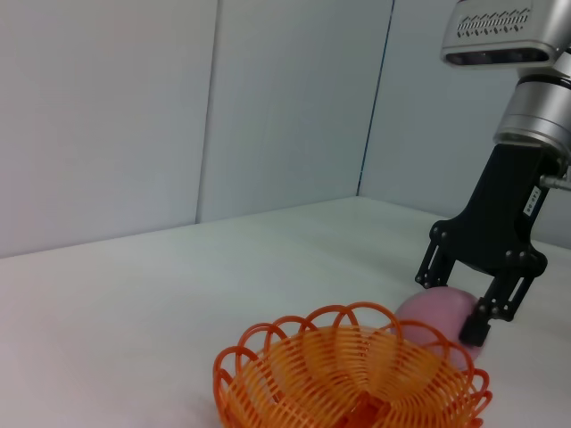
the peach depth: 390 millimetres
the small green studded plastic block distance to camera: not found
